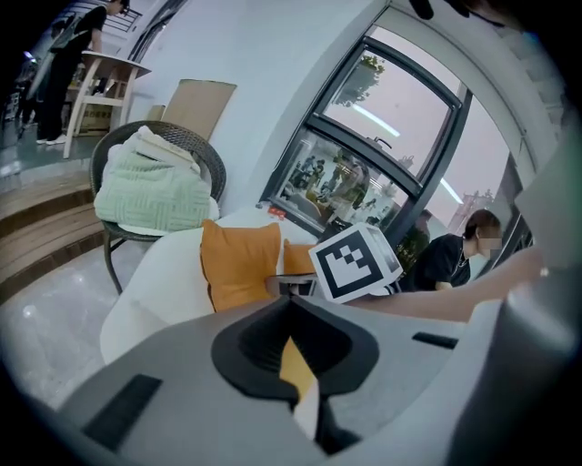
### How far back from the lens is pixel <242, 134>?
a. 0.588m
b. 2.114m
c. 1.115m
a

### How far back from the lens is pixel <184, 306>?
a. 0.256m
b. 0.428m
a

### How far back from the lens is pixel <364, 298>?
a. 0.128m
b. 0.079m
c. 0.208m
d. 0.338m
a

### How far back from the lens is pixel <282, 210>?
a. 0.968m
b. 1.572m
a

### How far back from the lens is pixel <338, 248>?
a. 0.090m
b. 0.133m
b

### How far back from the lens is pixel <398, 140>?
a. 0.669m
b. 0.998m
a

